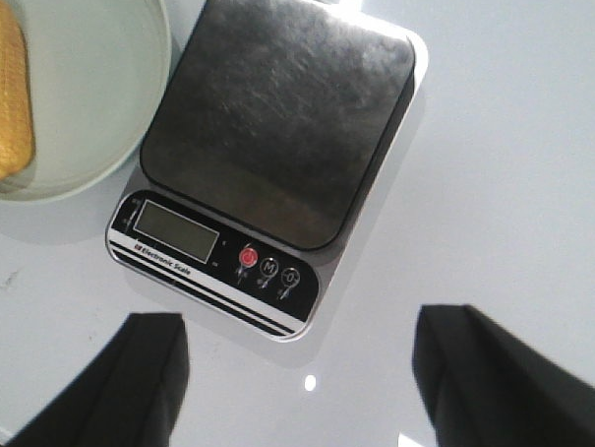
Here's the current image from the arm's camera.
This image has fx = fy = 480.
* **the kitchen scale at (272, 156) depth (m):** 0.287
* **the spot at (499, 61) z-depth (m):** 0.314
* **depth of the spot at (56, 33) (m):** 0.351
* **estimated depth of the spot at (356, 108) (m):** 0.283
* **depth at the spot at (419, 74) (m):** 0.295
